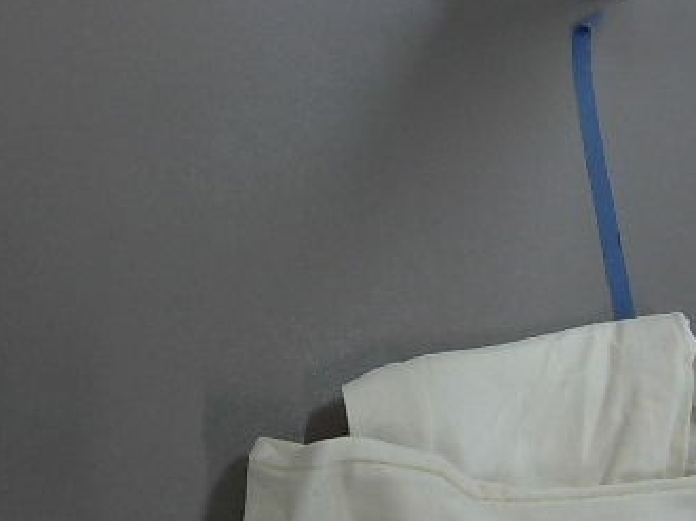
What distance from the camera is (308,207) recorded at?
1.083 feet

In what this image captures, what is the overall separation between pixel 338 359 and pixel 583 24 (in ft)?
0.693

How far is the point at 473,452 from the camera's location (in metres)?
0.301

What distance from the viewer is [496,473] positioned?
30.3 centimetres

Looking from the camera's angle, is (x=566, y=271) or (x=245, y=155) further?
(x=566, y=271)

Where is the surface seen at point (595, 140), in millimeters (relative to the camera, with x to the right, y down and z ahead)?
(102, -50, 404)

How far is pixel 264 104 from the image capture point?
1.119 ft

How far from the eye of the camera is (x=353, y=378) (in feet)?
1.021

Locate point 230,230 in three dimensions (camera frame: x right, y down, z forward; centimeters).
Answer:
(-3.8, -1.0, 31.4)

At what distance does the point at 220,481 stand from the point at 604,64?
0.845ft

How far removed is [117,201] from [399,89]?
0.405ft

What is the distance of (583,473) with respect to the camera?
31.7 cm

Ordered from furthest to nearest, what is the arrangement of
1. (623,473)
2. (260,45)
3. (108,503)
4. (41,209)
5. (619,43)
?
1. (619,43)
2. (260,45)
3. (623,473)
4. (41,209)
5. (108,503)

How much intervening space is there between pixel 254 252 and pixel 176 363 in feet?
0.154

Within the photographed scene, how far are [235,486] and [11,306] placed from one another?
81 mm

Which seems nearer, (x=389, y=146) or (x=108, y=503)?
(x=108, y=503)

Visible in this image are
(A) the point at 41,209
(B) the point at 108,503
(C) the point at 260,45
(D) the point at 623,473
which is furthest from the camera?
(C) the point at 260,45

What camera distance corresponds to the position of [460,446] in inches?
11.79

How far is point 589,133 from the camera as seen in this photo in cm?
40.5

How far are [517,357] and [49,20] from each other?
7.49 inches

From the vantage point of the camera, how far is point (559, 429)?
32.0cm

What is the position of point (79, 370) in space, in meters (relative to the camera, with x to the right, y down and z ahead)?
(-0.075, 0.031, 0.274)
